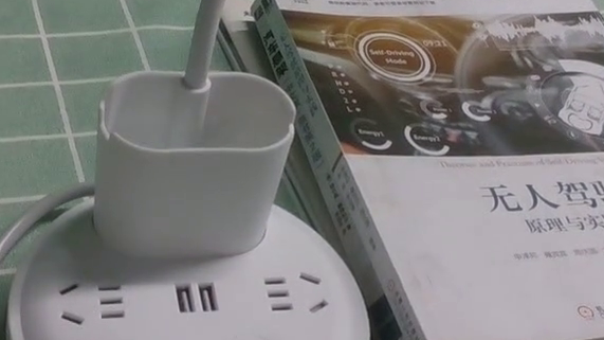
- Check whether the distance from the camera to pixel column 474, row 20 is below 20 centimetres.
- no
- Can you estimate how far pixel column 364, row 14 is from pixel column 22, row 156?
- 19 centimetres
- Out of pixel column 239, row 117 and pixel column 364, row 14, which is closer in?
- pixel column 239, row 117
